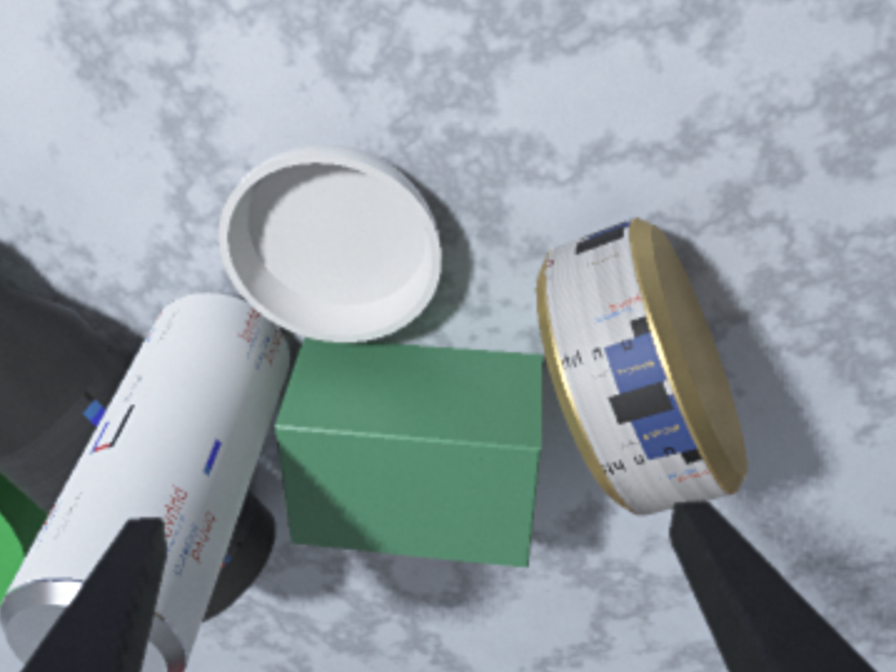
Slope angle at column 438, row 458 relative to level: 0°
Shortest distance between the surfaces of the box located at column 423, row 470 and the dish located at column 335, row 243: 11 mm
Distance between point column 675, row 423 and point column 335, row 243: 132 mm
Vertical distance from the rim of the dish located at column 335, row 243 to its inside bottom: 13 mm
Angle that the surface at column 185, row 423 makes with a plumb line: 0°
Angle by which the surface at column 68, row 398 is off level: 59°
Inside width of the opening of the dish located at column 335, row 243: 69 mm
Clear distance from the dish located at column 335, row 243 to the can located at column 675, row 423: 34 mm
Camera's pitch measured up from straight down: 40°
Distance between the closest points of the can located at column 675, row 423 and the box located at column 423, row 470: 23 mm
